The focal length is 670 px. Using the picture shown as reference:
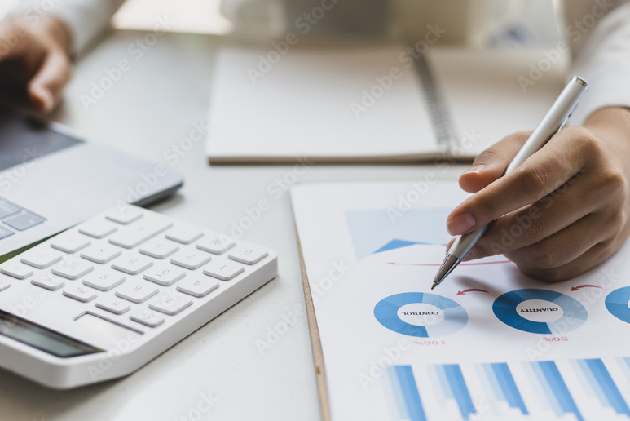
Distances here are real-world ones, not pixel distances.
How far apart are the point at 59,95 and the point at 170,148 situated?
0.61ft

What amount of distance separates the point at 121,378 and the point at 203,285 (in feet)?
0.25

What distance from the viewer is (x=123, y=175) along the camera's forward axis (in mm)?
585

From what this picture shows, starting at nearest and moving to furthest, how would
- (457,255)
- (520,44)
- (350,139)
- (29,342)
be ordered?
1. (29,342)
2. (457,255)
3. (350,139)
4. (520,44)

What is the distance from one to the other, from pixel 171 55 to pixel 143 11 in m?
1.73

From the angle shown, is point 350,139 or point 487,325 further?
point 350,139

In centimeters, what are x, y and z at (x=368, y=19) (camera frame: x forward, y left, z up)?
(103, -8, 30)

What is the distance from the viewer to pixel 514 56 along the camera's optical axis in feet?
2.86

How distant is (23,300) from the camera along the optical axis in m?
0.41

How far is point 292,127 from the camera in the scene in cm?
69

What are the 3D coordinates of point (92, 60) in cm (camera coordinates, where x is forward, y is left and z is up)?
(87, 29, 19)

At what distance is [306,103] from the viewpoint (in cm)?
74

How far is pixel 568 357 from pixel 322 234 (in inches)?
8.0

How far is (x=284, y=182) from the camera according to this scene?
1.98ft

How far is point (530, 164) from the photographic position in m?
0.44

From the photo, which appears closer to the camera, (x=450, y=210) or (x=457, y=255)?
(x=457, y=255)

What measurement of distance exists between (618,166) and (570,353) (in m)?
0.15

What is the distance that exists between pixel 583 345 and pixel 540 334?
26 mm

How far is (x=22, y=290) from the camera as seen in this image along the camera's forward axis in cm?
42

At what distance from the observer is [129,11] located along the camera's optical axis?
246cm

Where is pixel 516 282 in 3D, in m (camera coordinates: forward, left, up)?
(0.46, -0.14, -0.05)

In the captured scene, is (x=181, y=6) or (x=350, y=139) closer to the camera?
(x=350, y=139)

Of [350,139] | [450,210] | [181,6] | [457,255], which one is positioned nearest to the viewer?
[457,255]
